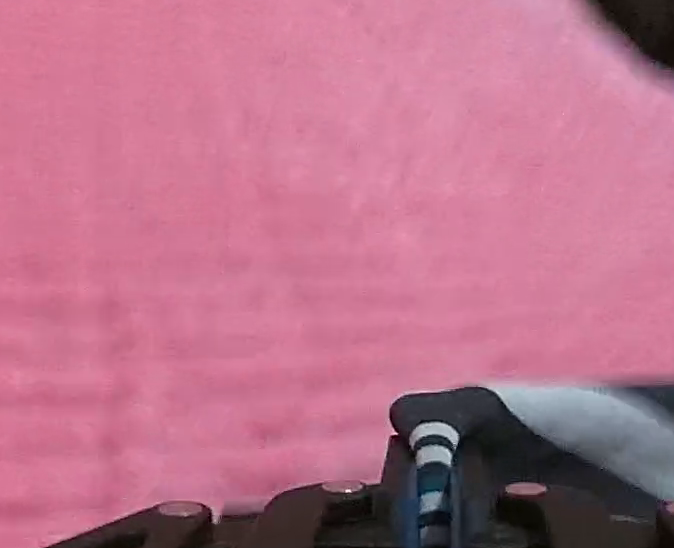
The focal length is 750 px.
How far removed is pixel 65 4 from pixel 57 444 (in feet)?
0.877

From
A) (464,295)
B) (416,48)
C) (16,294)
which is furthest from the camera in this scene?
(416,48)

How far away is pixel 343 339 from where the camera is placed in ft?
0.809

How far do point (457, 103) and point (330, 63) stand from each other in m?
0.073

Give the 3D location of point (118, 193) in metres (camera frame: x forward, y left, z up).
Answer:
(0.269, 0.082, 0.030)

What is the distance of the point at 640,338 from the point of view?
29.2cm

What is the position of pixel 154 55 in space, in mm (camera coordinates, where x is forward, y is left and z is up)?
(347, 91, 106)

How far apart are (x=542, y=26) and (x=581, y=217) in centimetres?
25.7

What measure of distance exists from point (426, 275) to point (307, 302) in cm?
5.3

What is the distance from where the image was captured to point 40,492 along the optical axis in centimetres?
17.5

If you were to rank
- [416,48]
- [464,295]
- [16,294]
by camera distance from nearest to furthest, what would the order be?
1. [16,294]
2. [464,295]
3. [416,48]

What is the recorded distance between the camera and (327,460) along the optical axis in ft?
0.680

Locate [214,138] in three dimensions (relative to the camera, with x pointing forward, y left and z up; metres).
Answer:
(0.311, 0.053, 0.057)

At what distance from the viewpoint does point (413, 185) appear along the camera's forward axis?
32.6cm

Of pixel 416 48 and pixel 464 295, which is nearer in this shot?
pixel 464 295

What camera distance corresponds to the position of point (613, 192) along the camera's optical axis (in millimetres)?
379

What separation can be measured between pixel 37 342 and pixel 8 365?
0.50 inches

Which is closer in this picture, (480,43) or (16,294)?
(16,294)

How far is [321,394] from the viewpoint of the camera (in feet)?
0.741

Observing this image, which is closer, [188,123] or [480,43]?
[188,123]

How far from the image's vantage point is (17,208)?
24.8cm

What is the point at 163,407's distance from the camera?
207mm

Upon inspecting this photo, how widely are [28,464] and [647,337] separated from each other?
243 millimetres
